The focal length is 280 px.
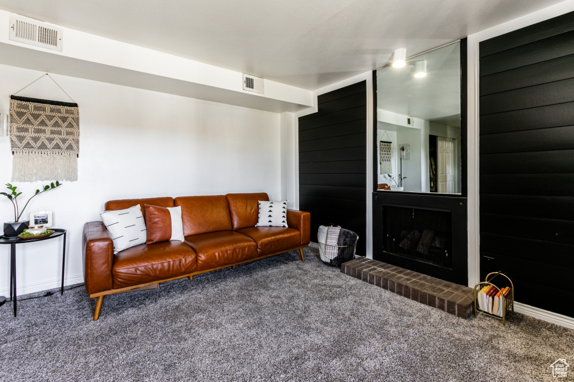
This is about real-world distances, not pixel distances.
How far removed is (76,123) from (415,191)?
3622 millimetres

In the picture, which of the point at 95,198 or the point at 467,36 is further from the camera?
the point at 95,198

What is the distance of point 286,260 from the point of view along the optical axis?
3.55 metres

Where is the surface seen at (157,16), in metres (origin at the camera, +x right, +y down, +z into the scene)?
(-1.02, -1.38, 2.19)

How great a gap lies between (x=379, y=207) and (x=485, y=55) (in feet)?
5.76

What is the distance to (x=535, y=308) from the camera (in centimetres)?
217

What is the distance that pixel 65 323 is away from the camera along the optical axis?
2086 millimetres

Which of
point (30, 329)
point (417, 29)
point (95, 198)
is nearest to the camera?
point (30, 329)

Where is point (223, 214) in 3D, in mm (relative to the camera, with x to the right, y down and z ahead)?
(-800, 297, 3475)

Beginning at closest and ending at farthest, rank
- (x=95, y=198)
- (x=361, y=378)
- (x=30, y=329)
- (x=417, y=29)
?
(x=361, y=378), (x=30, y=329), (x=417, y=29), (x=95, y=198)

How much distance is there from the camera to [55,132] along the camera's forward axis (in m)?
2.74

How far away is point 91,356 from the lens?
1714mm

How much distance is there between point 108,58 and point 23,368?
2.42 metres

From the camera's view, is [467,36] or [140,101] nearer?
[467,36]

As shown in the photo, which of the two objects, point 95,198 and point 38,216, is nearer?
point 38,216

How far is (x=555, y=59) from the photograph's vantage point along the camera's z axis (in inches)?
80.4

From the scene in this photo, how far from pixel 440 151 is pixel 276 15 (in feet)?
6.41

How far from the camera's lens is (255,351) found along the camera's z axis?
5.75 feet

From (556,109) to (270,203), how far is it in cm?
287

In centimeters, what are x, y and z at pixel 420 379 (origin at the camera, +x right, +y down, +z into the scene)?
(72, 103, 150)

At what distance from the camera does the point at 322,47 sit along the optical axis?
2.73 meters

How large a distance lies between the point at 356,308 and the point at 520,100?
2121 mm

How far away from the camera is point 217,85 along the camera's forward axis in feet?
10.5
